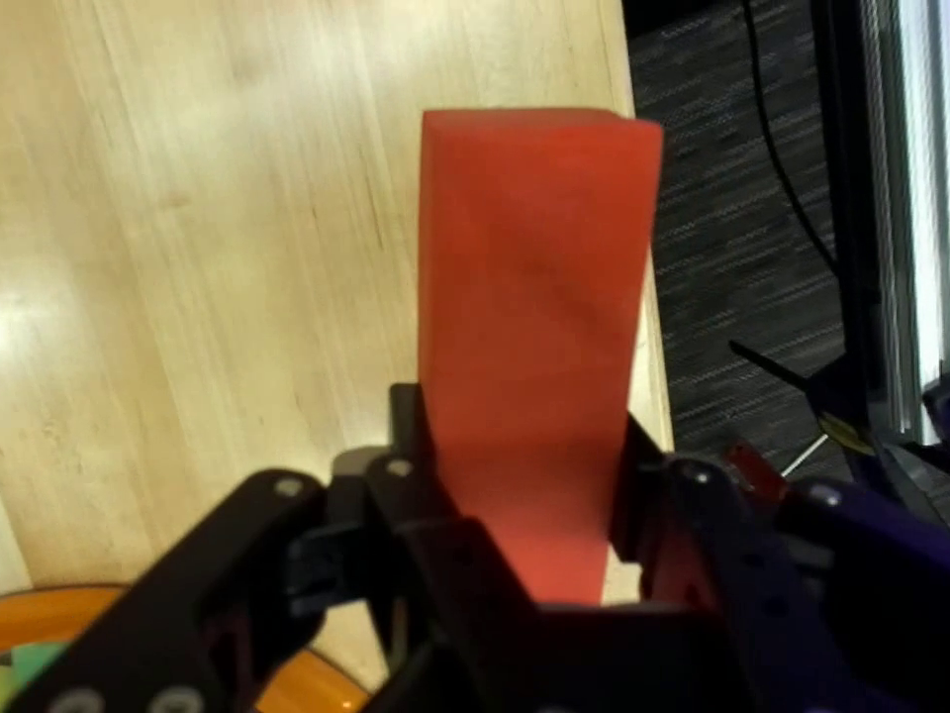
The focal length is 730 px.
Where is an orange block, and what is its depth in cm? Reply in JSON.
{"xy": [539, 174], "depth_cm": 12.0}
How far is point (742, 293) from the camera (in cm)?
126.0
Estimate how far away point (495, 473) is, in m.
0.142
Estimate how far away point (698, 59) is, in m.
1.155
